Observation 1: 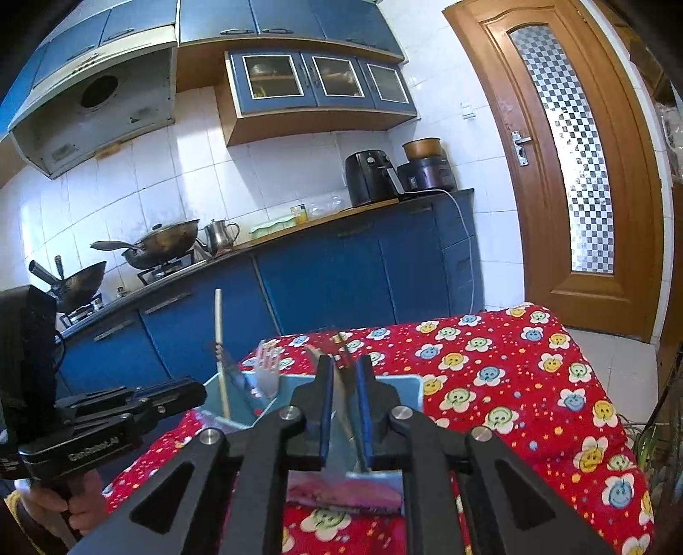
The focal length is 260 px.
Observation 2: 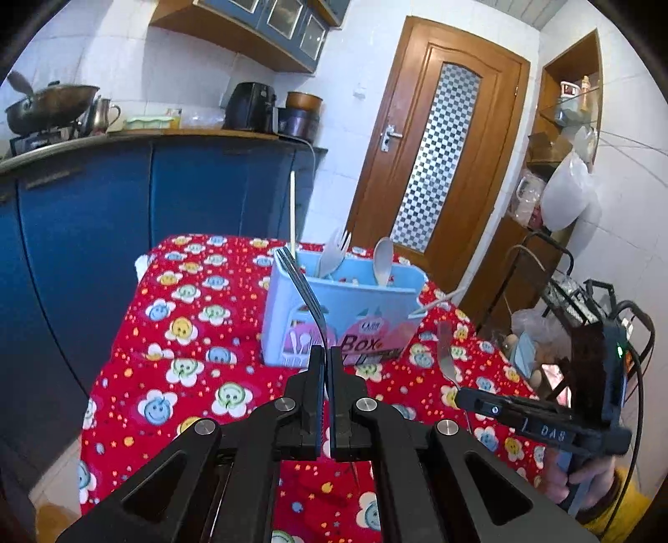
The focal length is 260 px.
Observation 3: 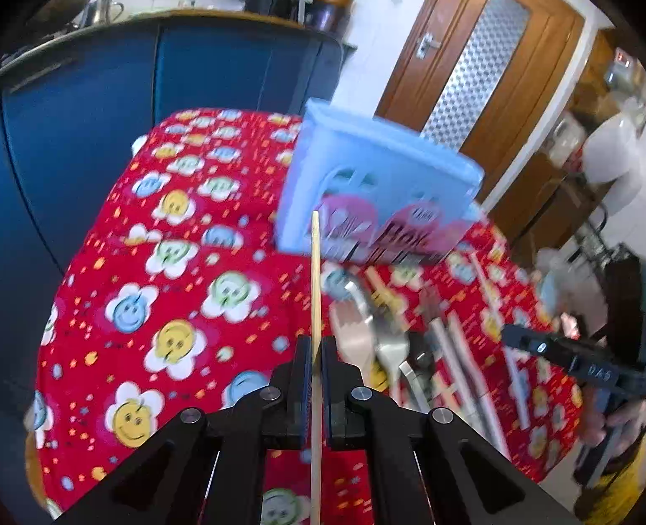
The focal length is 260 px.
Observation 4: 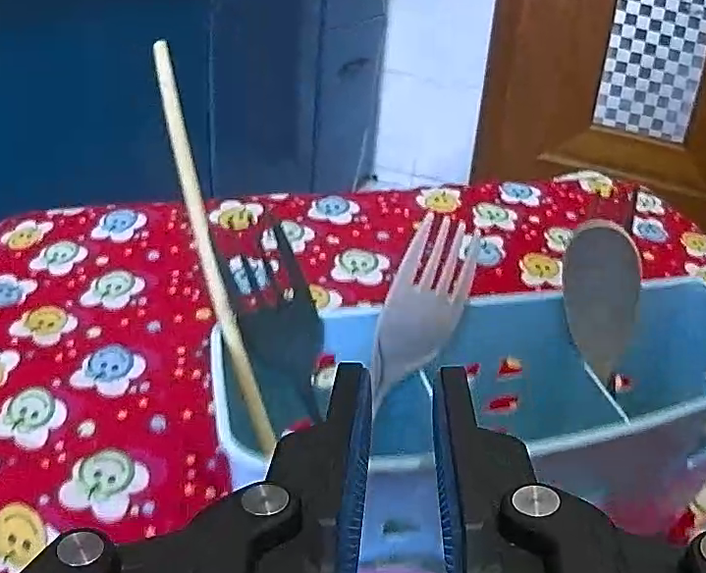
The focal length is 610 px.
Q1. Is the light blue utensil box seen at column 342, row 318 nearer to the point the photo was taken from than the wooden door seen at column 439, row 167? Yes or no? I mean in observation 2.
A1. Yes.

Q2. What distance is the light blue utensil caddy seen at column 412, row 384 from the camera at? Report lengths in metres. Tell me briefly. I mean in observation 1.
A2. I'd estimate 0.170 m.

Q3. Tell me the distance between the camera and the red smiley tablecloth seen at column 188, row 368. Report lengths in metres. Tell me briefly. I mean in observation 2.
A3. Depth: 0.226 m.

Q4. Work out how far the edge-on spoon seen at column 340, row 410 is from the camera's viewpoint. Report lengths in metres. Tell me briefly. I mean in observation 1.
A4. Roughly 0.172 m from the viewpoint.

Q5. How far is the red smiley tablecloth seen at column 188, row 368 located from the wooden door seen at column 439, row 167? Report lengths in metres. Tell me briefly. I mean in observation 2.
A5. Just about 1.605 m.

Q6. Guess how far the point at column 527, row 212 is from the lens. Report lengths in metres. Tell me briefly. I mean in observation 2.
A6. It's roughly 0.987 m from the lens.

